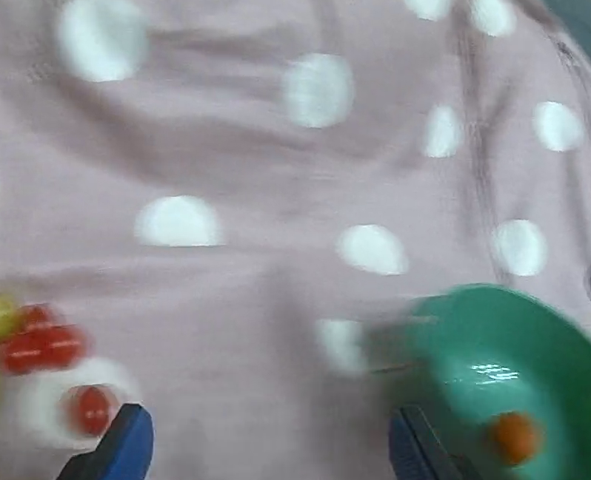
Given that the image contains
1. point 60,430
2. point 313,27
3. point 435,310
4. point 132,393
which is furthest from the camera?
point 313,27

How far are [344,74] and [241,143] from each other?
12.2cm

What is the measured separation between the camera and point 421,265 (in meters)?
0.49

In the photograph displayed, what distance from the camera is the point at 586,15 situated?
28.89 inches

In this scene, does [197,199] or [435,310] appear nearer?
[435,310]

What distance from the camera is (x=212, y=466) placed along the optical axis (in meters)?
0.23

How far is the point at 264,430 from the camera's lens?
261 mm

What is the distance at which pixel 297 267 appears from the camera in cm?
36.2

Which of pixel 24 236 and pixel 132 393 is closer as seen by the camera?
pixel 132 393

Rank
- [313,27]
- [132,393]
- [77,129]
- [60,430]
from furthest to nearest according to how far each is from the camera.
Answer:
[313,27] → [77,129] → [132,393] → [60,430]

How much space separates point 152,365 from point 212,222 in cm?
15.7

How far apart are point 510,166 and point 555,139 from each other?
9.2 cm

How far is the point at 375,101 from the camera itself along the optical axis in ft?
1.48

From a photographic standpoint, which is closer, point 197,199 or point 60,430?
point 60,430

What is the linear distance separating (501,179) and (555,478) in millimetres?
361

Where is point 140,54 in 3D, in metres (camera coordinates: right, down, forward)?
(-0.117, -0.148, 0.319)

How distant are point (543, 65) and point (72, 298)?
631 mm

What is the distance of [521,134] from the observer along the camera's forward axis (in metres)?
0.53

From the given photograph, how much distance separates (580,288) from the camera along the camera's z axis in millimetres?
493

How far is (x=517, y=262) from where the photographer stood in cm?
50.4

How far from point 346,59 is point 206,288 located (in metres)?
0.25

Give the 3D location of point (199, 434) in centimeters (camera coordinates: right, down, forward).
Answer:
(-5.7, 11.5, 24.8)

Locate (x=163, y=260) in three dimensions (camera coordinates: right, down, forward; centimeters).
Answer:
(-9.7, 1.4, 32.6)
